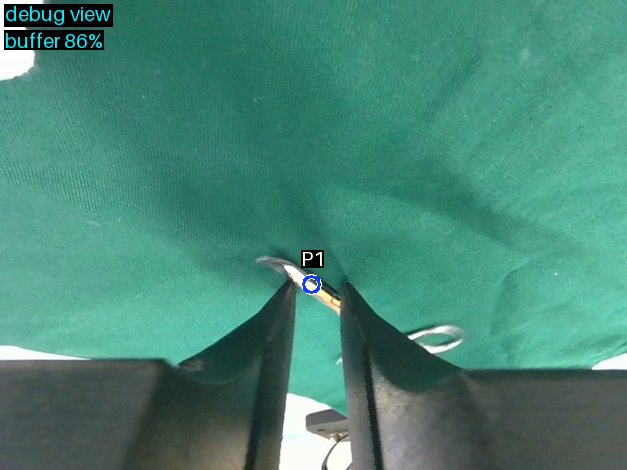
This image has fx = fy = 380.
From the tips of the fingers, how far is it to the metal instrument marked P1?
0.008 m
